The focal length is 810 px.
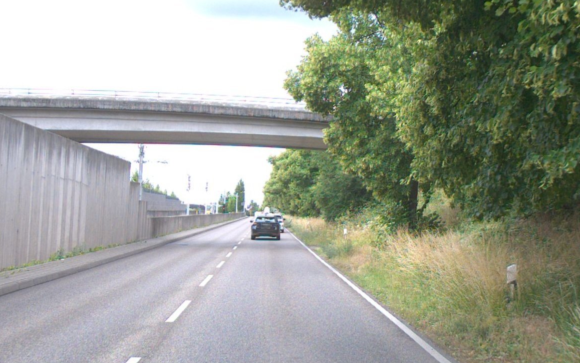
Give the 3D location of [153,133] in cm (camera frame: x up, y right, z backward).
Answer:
(214, -640, -3810)

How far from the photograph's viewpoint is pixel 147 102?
37.4 metres

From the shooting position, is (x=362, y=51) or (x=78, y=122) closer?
(x=362, y=51)

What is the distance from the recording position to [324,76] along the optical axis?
76.8 feet

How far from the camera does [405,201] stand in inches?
953

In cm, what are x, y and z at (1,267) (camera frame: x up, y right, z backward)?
(-182, -640, -1792)

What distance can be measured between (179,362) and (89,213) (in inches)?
739

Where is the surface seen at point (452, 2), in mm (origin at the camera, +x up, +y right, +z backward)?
(2014, 1917, -9627)

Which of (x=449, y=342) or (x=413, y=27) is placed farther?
(x=413, y=27)

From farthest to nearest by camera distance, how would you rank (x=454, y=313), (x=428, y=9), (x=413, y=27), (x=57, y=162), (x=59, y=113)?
(x=59, y=113) > (x=57, y=162) > (x=454, y=313) > (x=413, y=27) > (x=428, y=9)

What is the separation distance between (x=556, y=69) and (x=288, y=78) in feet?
53.6

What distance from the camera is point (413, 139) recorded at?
39.7ft

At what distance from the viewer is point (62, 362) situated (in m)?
8.50

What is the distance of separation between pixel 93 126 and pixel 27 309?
83.9ft

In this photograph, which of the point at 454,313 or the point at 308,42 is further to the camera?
the point at 308,42

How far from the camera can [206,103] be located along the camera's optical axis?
37856mm

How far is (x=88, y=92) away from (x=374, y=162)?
2008 centimetres

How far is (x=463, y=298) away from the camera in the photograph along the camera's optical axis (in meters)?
11.3

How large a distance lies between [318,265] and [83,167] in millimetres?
7977

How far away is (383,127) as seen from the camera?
2180cm

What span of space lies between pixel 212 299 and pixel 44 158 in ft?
26.7

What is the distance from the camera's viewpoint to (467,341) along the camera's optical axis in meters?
9.88

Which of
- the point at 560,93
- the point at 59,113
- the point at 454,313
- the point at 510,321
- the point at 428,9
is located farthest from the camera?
the point at 59,113
